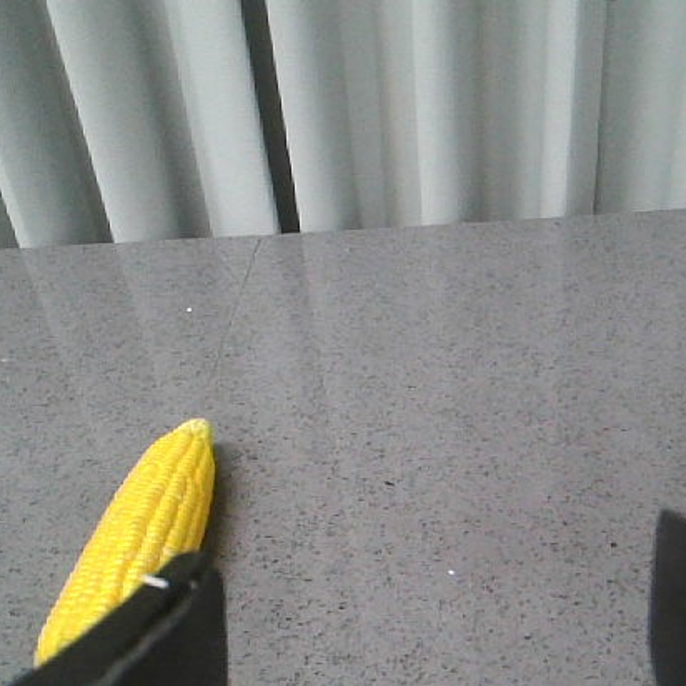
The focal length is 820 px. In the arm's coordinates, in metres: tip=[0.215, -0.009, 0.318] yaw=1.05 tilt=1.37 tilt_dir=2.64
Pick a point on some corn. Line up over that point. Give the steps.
Corn: at (155, 516)
Where the gripper would land: below the picture
Error right in the picture ≈ -0.144 m
Error up in the picture ≈ 0.205 m
Picture right, in the arm's axes = (cos(yaw), sin(yaw)) = (cos(1.05), sin(1.05)) = (0.498, 0.867)
Picture up, in the arm's axes = (-sin(yaw), cos(yaw)) = (-0.867, 0.498)
Move = error right · picture right + error up · picture up = -0.144 · (0.498, 0.867) + 0.205 · (-0.867, 0.498) = (-0.249, -0.023) m
Goal = tip + move = (0.215, -0.009) + (-0.249, -0.023) = (-0.034, -0.032) m
Length of the move = √((-0.249)² + (-0.023)²) = 0.250 m
Lined up already (within 0.02 m)? 0.250 ≥ 0.02, so no
